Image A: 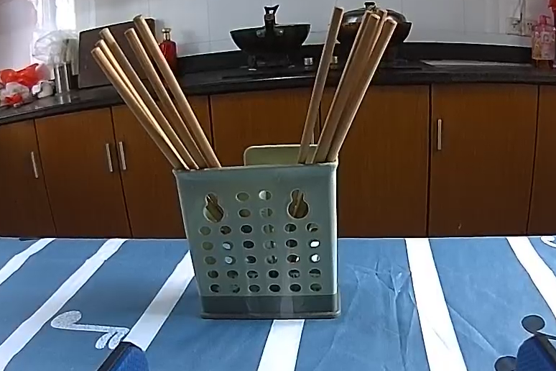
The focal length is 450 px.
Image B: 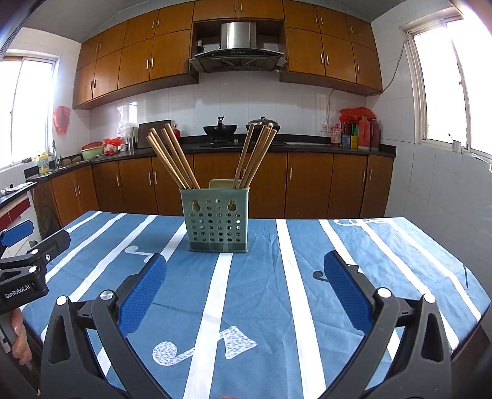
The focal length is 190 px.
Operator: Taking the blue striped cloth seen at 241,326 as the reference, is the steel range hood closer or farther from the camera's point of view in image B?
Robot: Farther.
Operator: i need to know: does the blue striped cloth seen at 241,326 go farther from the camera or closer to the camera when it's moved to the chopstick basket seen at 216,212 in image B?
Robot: Farther.
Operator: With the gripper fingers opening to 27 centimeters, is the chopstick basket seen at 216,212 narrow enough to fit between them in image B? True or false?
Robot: True.
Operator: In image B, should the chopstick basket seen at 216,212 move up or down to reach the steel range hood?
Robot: Up.
